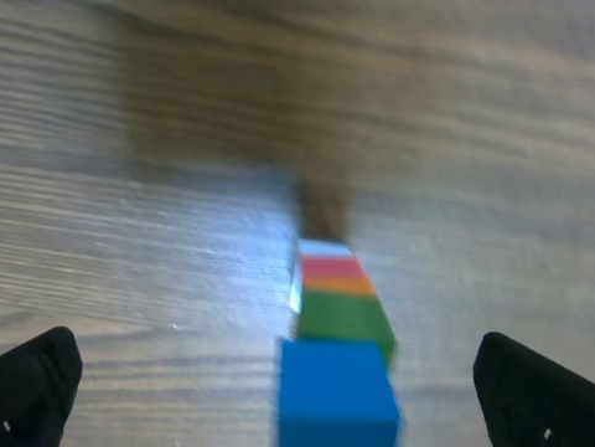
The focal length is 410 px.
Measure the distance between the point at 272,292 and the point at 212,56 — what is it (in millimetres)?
119

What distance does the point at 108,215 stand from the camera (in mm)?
200

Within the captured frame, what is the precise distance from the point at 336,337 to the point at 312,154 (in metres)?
0.099

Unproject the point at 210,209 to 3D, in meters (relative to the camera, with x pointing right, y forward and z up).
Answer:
(-0.044, 0.200, 0.007)

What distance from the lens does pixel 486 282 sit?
213 millimetres

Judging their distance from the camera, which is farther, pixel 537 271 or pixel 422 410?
pixel 422 410

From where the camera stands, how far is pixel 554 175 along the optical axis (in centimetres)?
19.7

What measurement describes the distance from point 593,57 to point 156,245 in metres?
0.219

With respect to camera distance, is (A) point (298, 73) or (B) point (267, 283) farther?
(B) point (267, 283)

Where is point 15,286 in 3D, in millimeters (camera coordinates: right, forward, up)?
(-154, 212, -34)

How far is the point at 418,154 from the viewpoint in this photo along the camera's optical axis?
193mm

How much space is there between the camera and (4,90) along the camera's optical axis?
0.600ft

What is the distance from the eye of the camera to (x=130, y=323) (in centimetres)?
21.9

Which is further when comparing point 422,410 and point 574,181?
point 422,410

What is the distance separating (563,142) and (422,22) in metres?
0.086

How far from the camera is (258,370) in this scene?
22.8cm

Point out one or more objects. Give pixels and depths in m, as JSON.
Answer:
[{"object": "orange cube", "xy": [337, 284], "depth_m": 0.146}, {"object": "green cube", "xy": [347, 322], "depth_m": 0.125}, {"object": "blue cube", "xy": [337, 385], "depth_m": 0.101}]

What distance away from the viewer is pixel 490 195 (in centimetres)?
19.9
